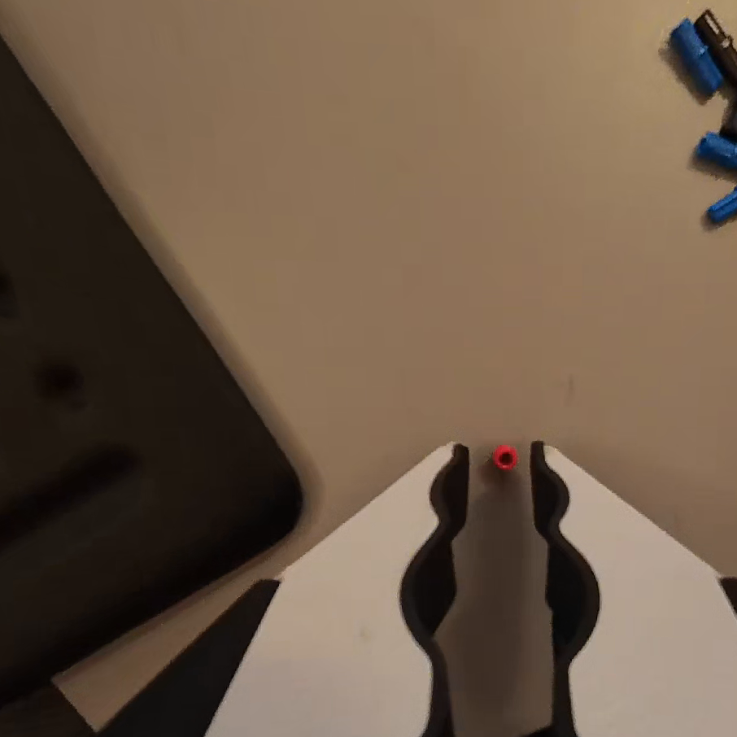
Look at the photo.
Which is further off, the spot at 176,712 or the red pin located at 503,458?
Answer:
the red pin located at 503,458
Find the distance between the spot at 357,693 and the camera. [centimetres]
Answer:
7.2 cm
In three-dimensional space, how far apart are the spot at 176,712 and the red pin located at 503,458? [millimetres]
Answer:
101 mm
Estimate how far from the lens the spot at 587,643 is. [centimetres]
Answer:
7.4 cm
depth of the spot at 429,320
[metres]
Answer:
0.164 m
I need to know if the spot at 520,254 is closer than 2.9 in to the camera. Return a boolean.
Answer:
false
